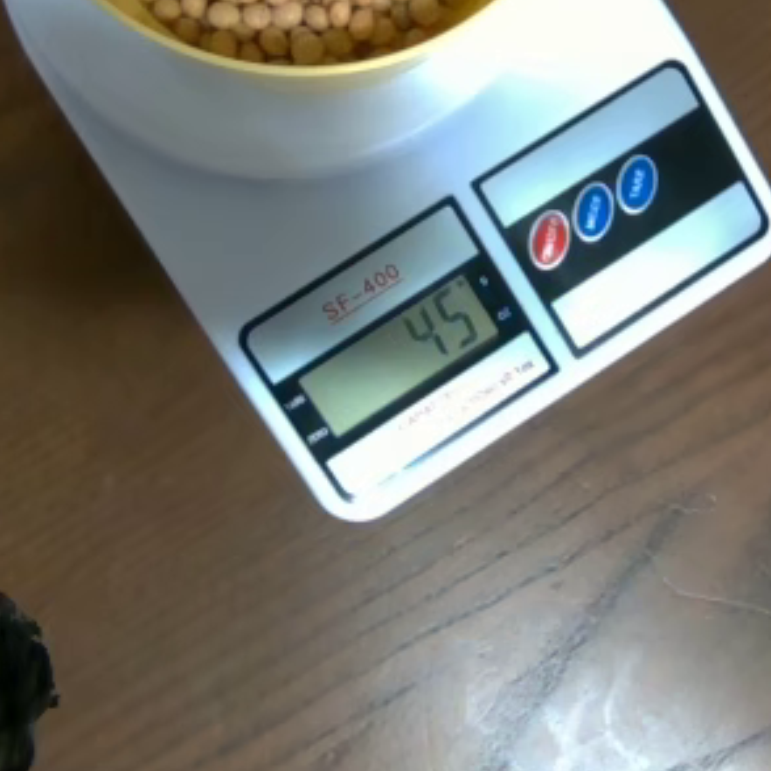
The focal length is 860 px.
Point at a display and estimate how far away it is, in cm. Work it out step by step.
Position in the image: (407, 352)
Edges: (318, 408), (481, 303)
Size in pixels = √((481 - 318)² + (408 - 303)²) = 194 px
Physical size ≈ 5.1 cm
Depth = focal length × physical size / size in pixels = 860 × 5.1 / 194 = 22.6 cm
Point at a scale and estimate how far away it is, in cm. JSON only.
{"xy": [423, 279], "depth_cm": 22.5}
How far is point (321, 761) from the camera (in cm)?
23.8
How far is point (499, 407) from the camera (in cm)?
23.0
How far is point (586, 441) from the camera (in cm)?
24.8
